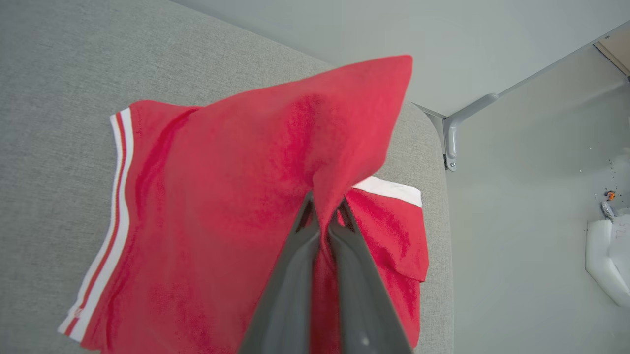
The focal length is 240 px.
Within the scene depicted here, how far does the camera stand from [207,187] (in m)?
0.154

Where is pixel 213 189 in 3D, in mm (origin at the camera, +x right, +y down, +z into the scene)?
(-62, 8, 150)

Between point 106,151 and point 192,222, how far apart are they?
109mm

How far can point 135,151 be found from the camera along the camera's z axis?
19.2 centimetres

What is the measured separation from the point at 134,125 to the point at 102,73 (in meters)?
0.063

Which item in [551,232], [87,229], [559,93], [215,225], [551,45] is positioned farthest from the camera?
[559,93]

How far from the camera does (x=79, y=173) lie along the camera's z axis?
0.180 meters

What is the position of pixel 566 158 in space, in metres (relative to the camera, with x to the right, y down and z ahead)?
(1.333, -0.094, 1.222)

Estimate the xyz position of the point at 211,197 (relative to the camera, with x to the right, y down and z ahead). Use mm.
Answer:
(-63, 13, 150)

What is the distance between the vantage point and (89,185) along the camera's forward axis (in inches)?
7.14

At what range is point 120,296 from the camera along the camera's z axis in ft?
0.544

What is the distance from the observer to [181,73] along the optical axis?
0.780ft

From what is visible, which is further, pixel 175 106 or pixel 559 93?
pixel 559 93

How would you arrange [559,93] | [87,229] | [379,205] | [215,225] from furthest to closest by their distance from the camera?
[559,93]
[379,205]
[87,229]
[215,225]

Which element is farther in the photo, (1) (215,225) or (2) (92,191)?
(2) (92,191)

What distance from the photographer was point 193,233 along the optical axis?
0.154 metres

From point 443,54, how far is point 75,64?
0.723 metres

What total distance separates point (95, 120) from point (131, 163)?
0.051 meters

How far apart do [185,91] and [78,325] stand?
0.669 feet

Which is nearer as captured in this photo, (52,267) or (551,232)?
(52,267)

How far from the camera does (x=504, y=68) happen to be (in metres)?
0.644

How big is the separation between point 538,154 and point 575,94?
0.979 metres

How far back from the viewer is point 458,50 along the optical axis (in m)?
0.605
